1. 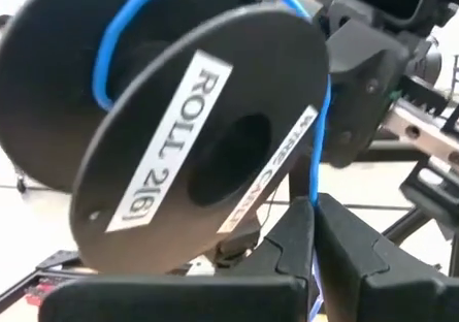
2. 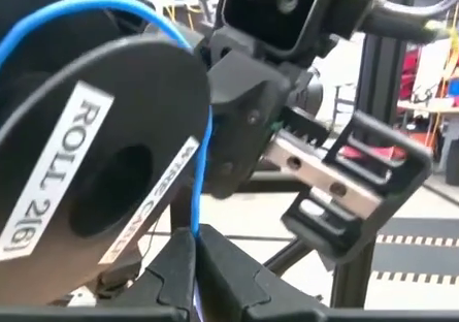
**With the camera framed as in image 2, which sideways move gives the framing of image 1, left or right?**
left

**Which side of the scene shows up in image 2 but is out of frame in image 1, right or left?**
right

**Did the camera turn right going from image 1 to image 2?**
yes

